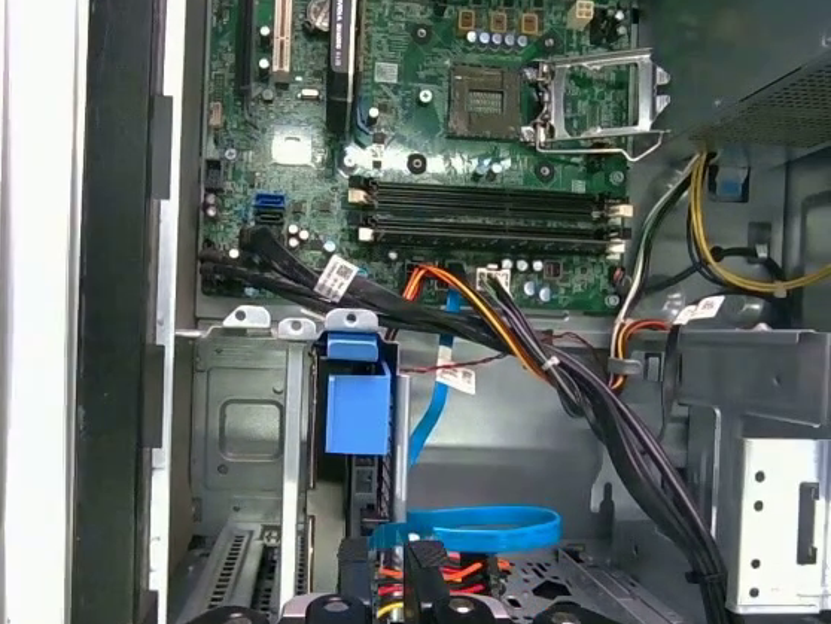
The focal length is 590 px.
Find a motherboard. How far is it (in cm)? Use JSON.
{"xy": [376, 103], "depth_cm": 33.7}
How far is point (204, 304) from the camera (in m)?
0.34
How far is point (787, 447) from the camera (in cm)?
20.1
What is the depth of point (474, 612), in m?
0.11
